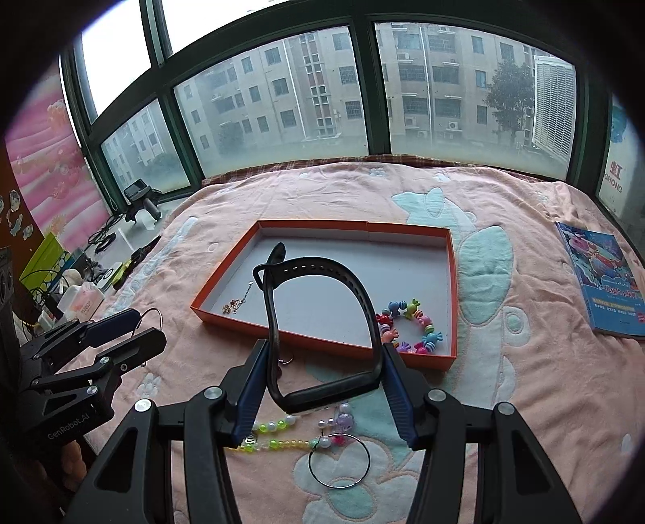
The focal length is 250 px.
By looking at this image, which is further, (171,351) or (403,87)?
(403,87)

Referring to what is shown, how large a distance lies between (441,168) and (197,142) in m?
0.73

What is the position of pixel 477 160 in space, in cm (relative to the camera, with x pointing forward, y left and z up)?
(50.0, -40.2, 30.9)

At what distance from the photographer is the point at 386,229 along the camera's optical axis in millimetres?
331

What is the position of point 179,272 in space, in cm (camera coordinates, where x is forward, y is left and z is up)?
(39.5, 25.9, 1.2)

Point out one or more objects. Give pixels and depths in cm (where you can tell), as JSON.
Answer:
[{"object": "black rubbery watch strap", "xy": [319, 323], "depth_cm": 26.7}, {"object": "candy-bead bracelet", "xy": [409, 327]}]

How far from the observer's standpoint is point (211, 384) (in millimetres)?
229

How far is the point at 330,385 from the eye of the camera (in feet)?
0.34

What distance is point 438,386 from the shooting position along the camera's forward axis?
0.19m

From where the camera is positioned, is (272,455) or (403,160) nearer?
(272,455)

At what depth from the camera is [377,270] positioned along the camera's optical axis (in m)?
0.31

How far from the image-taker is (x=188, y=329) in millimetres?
290

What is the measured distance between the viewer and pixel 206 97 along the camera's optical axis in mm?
529

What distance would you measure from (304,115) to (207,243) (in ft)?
1.35

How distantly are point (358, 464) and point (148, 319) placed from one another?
35.7 cm

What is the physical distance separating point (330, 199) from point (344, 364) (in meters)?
0.34

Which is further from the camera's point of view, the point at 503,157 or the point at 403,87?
the point at 503,157

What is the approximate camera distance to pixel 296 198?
0.49m
